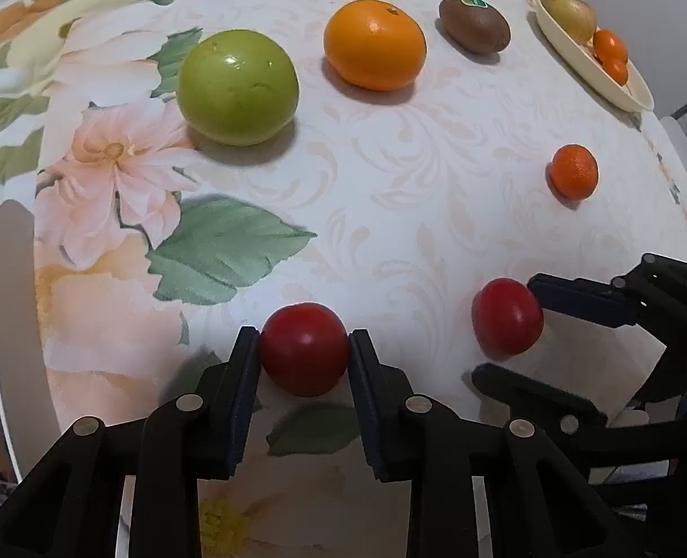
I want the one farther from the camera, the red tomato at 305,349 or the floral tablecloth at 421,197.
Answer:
The floral tablecloth.
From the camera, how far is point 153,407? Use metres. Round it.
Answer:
About 0.11 metres.
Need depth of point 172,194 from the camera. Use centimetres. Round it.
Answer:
About 14 centimetres.
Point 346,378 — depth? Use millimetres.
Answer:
About 134 millimetres.
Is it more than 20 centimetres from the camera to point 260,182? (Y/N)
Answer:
N.
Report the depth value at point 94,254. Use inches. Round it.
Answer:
About 5 inches.
